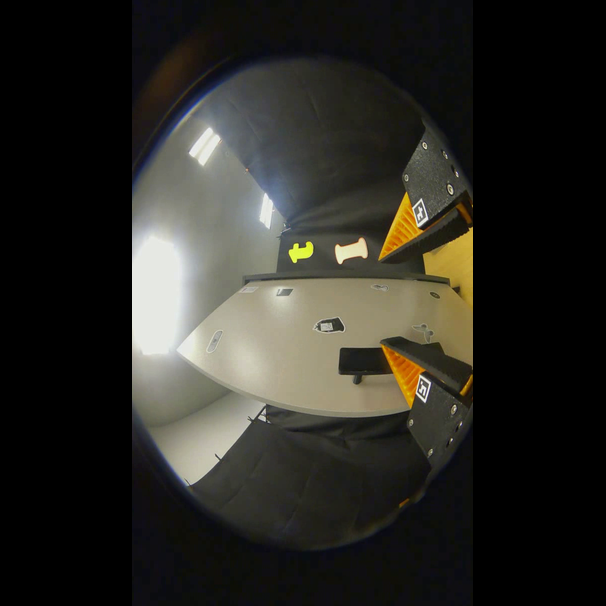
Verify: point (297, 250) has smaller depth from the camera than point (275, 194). no
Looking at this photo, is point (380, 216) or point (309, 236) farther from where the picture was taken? point (309, 236)
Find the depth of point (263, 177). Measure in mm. 282 millimetres
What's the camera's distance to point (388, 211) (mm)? 286 millimetres
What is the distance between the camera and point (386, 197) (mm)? 263 millimetres
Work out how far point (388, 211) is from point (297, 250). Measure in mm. 320 millimetres
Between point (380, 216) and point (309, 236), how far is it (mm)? 247 millimetres
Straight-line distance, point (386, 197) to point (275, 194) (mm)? 310 millimetres
